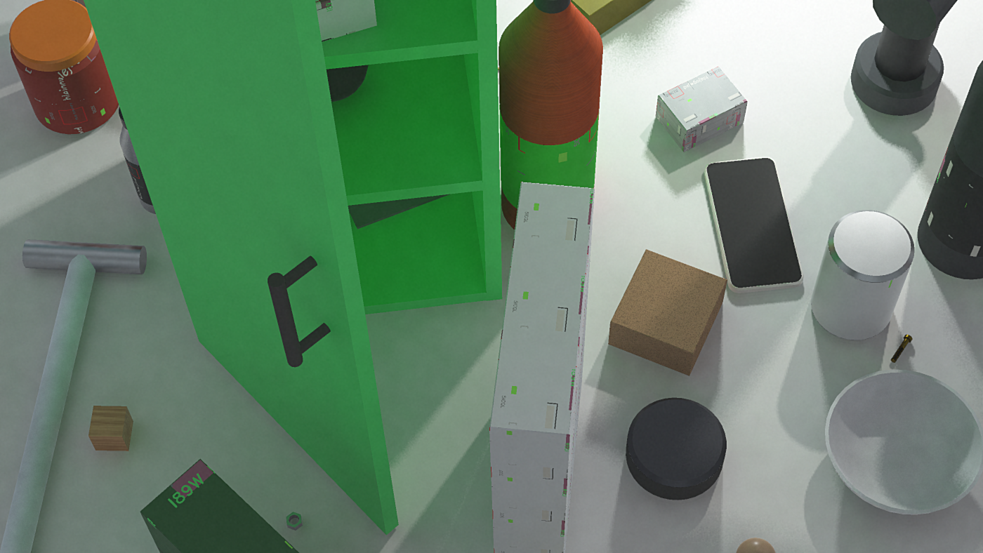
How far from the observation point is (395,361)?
1.517 metres

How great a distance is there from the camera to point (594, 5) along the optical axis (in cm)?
167.5

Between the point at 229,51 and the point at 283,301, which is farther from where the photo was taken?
the point at 283,301

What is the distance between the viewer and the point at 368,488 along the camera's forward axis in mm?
1370

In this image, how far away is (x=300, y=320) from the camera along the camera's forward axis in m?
1.207

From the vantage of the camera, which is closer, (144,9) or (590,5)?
(144,9)

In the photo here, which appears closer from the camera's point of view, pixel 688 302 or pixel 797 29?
pixel 688 302

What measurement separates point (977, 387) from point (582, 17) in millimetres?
489

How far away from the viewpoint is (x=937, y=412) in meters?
1.459

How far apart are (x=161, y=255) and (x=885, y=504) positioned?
69.8 centimetres

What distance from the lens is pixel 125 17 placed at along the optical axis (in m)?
1.076

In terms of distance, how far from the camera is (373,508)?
1.402 metres

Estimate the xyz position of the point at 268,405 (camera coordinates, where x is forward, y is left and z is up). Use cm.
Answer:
(146.8, 19.5, -11.3)

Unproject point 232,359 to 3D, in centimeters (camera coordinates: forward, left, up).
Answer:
(146.7, 22.7, -7.3)

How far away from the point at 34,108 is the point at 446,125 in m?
0.470

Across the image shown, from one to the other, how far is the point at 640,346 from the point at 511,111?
244mm

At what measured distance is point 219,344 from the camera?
57.85 inches

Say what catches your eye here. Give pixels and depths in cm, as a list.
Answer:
- can (675, 448): 143.0 cm
